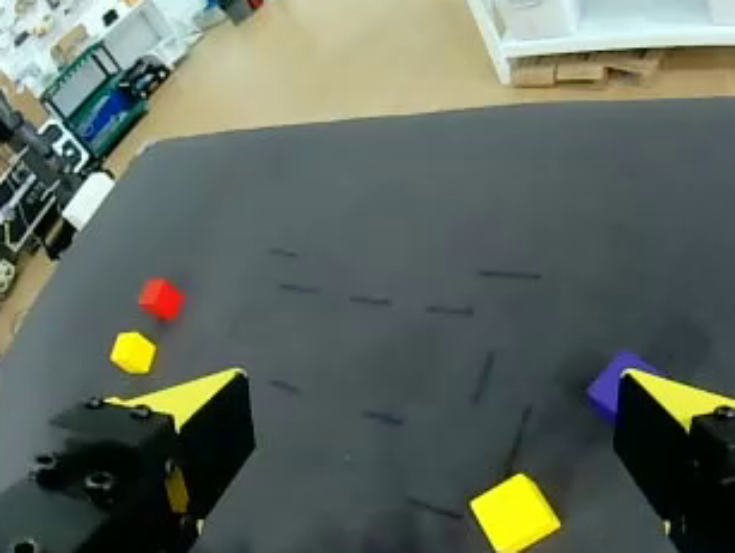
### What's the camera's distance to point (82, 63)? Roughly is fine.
It's about 322 cm away.

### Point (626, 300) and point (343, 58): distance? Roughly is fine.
Somewhere around 234 cm.

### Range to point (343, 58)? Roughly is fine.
Depth: 234 cm.

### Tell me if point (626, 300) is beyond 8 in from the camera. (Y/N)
Y

